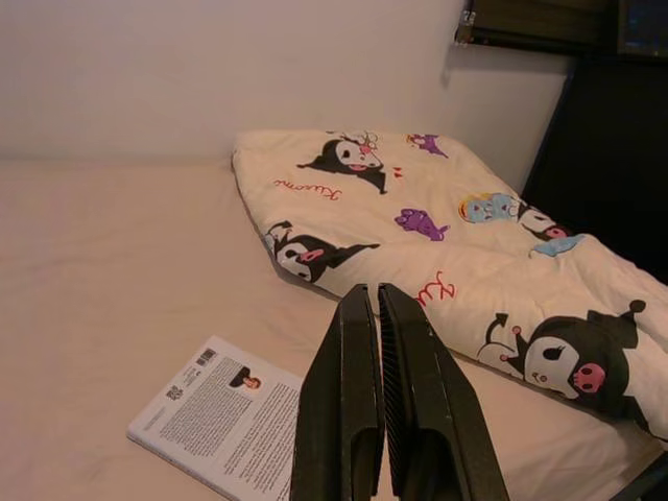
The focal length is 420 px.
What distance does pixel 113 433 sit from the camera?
17.97 inches

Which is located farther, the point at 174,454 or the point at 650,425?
the point at 650,425

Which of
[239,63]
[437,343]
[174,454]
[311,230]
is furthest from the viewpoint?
[239,63]

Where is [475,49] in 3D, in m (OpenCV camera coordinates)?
(0.384, -0.549, 1.179)

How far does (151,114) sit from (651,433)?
3.461 ft

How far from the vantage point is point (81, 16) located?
0.814m

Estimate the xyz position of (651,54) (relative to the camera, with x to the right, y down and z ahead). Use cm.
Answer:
(89.0, -54.2, 120.1)

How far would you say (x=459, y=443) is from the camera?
0.221ft

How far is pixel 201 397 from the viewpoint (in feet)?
1.598

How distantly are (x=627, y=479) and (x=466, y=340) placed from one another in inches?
12.36

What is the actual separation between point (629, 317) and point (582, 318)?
0.225 ft

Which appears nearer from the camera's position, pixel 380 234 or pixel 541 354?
pixel 541 354

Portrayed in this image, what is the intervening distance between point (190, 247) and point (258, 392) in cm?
35.2

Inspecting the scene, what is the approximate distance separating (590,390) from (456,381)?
1.935ft

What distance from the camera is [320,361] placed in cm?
8.0

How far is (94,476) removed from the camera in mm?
418

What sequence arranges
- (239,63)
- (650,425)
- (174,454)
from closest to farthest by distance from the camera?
(174,454)
(650,425)
(239,63)

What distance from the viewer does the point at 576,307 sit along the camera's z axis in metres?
0.597

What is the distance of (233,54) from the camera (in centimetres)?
93.6

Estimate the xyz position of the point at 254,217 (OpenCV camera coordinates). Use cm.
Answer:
(-16.6, -5.6, 84.0)

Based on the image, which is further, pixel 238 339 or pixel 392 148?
pixel 392 148

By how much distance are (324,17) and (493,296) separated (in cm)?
73.9

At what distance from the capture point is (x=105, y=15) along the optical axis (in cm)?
82.4
